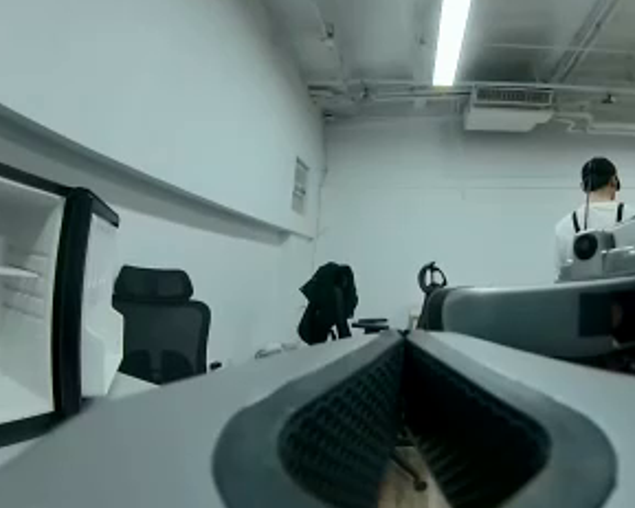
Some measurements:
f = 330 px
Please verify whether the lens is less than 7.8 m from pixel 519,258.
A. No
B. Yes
B
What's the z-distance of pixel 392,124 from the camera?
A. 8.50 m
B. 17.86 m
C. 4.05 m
C
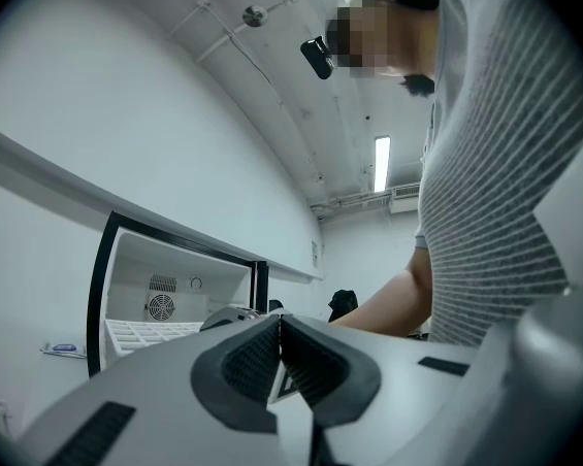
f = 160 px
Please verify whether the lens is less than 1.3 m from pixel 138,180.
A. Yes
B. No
A
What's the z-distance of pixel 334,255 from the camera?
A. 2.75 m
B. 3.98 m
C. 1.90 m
B
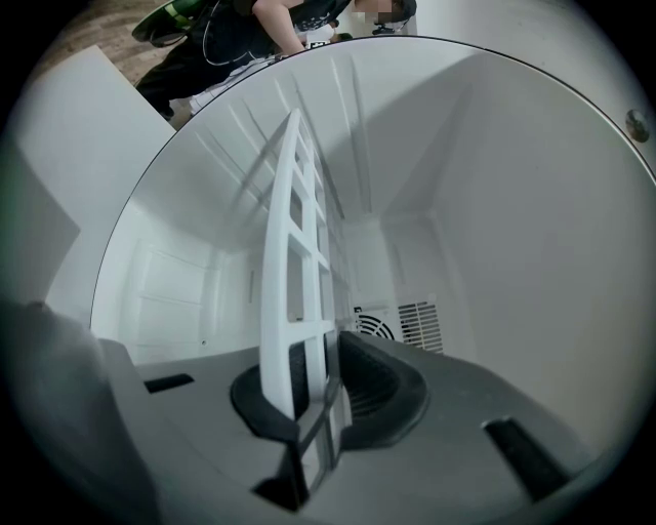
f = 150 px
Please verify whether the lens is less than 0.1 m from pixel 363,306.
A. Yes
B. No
B
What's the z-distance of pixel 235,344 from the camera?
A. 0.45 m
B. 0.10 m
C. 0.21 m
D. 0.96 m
C
